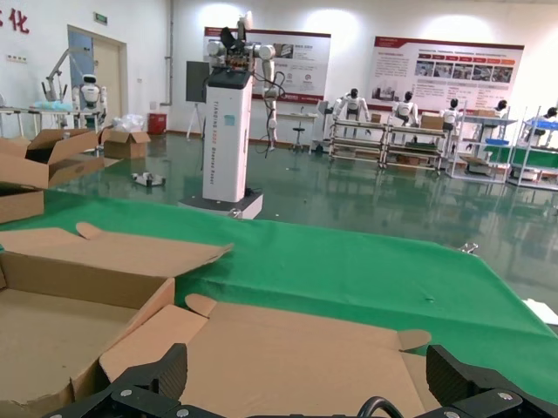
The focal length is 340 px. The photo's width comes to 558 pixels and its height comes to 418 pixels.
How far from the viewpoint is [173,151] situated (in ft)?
19.197

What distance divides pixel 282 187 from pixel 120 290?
3960 mm

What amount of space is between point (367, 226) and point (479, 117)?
3837 mm

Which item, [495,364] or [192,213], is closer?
[495,364]

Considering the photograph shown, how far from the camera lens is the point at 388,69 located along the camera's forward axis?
6.155m

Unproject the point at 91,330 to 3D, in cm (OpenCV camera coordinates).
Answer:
(-22.5, 14.2, 40.2)

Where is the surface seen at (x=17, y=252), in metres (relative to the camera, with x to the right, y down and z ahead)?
(-0.355, 0.055, 0.455)

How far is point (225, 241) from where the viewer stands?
0.694m

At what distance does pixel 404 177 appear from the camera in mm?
5554

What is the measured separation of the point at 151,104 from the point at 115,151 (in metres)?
2.002

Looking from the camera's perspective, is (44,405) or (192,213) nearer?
(44,405)

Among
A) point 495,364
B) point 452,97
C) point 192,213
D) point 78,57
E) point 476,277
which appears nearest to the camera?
point 495,364

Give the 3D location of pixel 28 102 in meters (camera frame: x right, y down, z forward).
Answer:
(-3.428, -1.479, 4.583)

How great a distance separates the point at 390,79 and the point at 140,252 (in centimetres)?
652.6

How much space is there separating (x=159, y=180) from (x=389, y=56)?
15.229 feet

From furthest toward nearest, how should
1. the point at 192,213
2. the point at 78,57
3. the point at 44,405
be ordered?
the point at 78,57 > the point at 192,213 > the point at 44,405

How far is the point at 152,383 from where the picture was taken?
11.6cm

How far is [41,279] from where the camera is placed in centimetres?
45.8

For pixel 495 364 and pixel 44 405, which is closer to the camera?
pixel 44 405

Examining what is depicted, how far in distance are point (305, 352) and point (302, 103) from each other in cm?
654.3

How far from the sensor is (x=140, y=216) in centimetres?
78.4

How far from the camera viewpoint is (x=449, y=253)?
730 millimetres

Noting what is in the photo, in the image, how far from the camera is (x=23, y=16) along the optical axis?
4.375 meters
